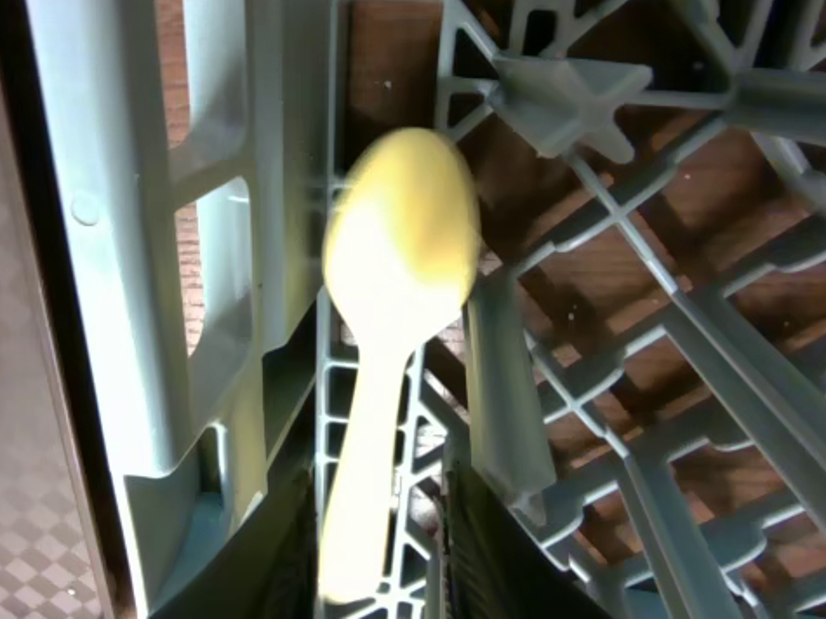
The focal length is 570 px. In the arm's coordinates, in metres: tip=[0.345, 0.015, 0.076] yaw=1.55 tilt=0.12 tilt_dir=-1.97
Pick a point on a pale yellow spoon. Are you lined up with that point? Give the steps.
Pale yellow spoon: pixel (402, 225)
Going straight down, the gripper lands at: (400, 310)
Offset right in the picture ≈ 0.002 m
Offset up in the picture ≈ 0.038 m
Picture right, in the arm's axes = (cos(yaw), sin(yaw)) = (cos(1.55), sin(1.55)) = (0.021, 1.000)
Picture up, in the arm's axes = (-sin(yaw), cos(yaw)) = (-1.000, 0.021)
Move = offset right · picture right + offset up · picture up = 0.002 · (0.021, 1.000) + 0.038 · (-1.000, 0.021) = (-0.038, 0.003) m
New position = tip + move = (0.345, 0.015) + (-0.038, 0.003) = (0.307, 0.018) m
Length of the move = √((-0.038)² + 0.003²) = 0.038 m
Lined up (within 0.02 m)? 0.038 ≥ 0.02, so no
